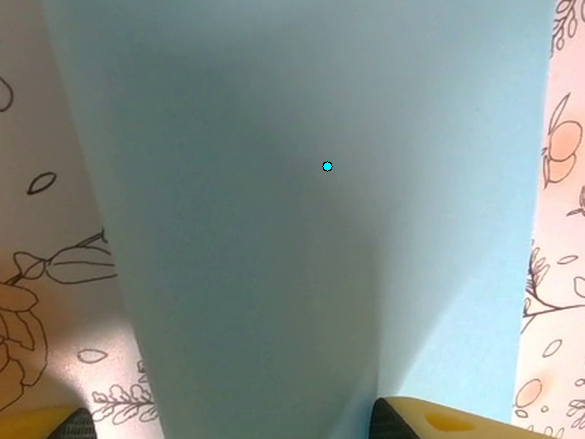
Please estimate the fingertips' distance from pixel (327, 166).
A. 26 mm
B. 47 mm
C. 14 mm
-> B
